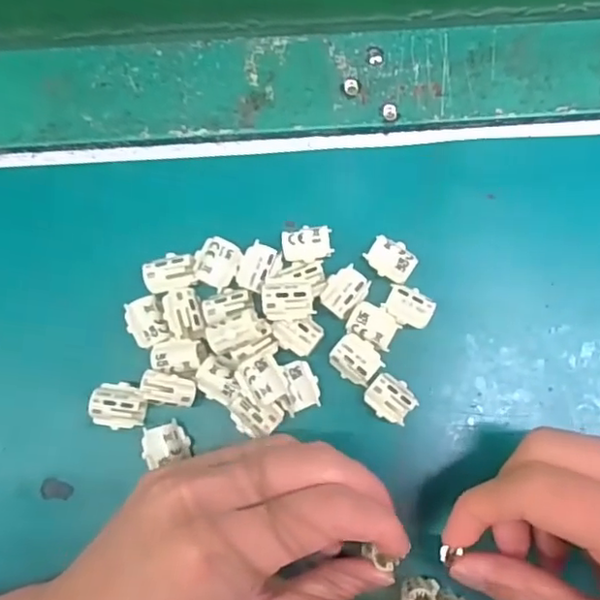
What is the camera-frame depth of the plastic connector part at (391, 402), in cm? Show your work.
Edges: (370, 383), (410, 413)
Physical size across the line of sight ≈ 2.3 cm
Size in pixels = √((410 − 370)² + (413 − 383)²) = 50 px
Focal length ≈ 620 px
Distance = focal length × physical size ÷ size in pixels = 620 × 2.3 ÷ 50 = 28.5 cm
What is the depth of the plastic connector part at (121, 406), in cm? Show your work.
Edges: (87, 406), (147, 406)
Physical size across the line of sight ≈ 2.6 cm
Size in pixels = 147 − 87 = 60 px
Distance = focal length × physical size ÷ size in pixels = 620 × 2.6 ÷ 60 = 26.9 cm
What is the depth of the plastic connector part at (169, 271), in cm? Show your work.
Edges: (141, 274), (196, 274)
Physical size across the line of sight ≈ 2.5 cm
Size in pixels = 196 − 141 = 55 px
Distance = focal length × physical size ÷ size in pixels = 620 × 2.5 ÷ 55 = 28.2 cm
